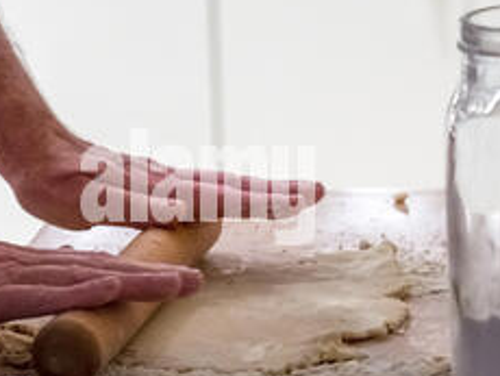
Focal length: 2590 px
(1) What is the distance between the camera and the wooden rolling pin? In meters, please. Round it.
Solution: 1.8
